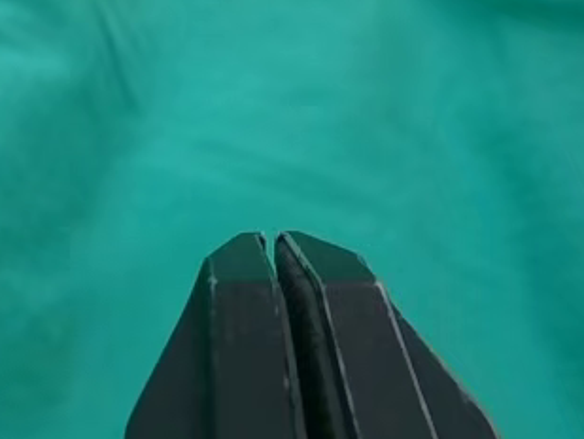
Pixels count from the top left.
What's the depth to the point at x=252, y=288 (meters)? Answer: ~0.07 metres
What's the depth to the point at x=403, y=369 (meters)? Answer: ~0.07 metres
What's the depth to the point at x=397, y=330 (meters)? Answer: ~0.07 metres
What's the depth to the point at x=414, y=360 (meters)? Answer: ~0.07 metres
